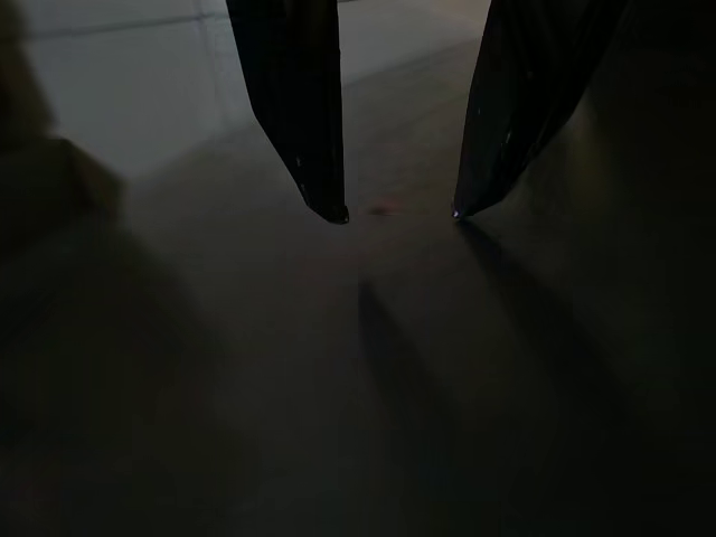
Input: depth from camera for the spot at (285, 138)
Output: approx. 3.0 inches
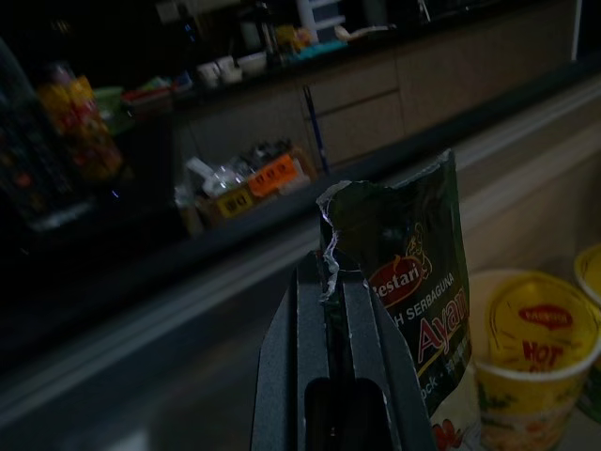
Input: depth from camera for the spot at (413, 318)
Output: approx. 4.9 inches
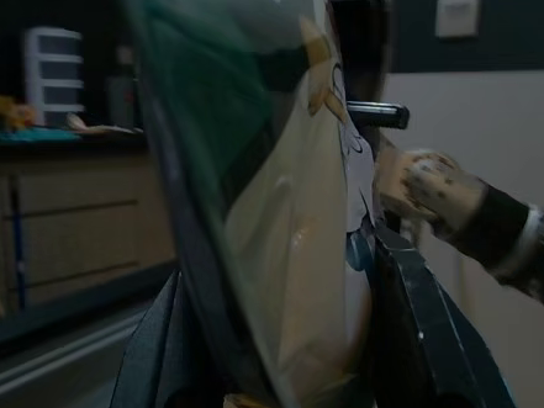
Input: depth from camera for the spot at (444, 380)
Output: approx. 2.6 inches
